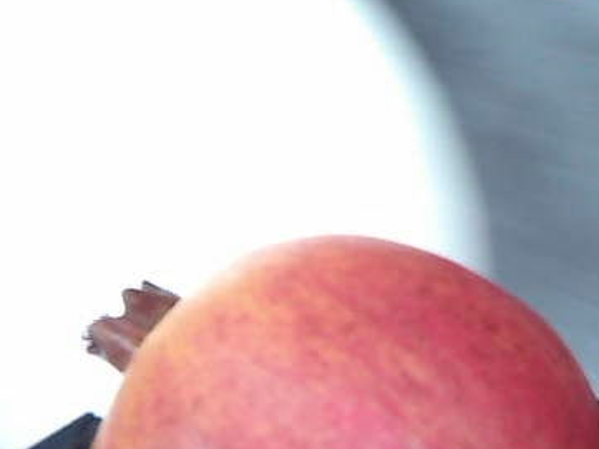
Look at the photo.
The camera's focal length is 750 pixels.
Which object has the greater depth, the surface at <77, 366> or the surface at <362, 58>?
The surface at <77, 366> is deeper.
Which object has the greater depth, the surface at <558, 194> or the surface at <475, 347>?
The surface at <558, 194> is deeper.
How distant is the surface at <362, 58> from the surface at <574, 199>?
Just about 64mm.
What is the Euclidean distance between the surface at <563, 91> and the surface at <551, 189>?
Around 25mm, point to point.
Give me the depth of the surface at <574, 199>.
Estimated at 187mm.
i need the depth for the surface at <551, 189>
Approximately 189mm.
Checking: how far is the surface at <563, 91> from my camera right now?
Estimated at 185mm.
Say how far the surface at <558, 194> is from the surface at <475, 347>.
Roughly 113mm in a straight line.
